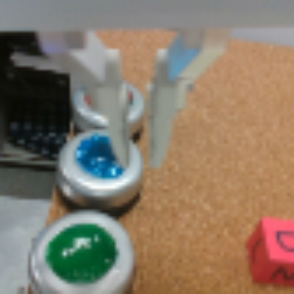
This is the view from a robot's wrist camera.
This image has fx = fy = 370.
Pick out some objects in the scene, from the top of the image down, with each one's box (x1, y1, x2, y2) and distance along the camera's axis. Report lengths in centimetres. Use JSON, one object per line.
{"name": "round silver tin", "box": [70, 84, 144, 136], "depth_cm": 32.6}
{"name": "round silver tin", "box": [56, 130, 144, 210], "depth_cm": 27.3}
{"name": "round silver tin", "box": [28, 210, 133, 294], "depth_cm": 22.6}
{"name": "red block", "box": [248, 217, 294, 287], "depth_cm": 26.1}

